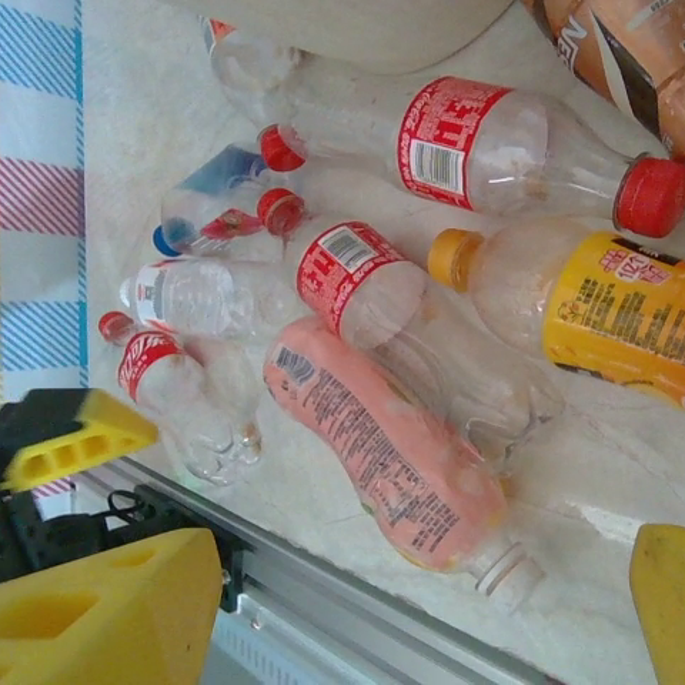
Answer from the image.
If the image is revealed gradually from the bottom up, which of the pink bottle at (393,464) or the red-labelled bottle at (493,143) appears last? Answer: the red-labelled bottle
Which side of the brown bottle at (650,57), right or left in the camera view, faces away from the pink bottle at (393,464)? Answer: right
Suppose a camera move to centre the brown bottle at (650,57) is too large. Which side of centre will the brown bottle at (650,57) end up on, left or right? Answer: left
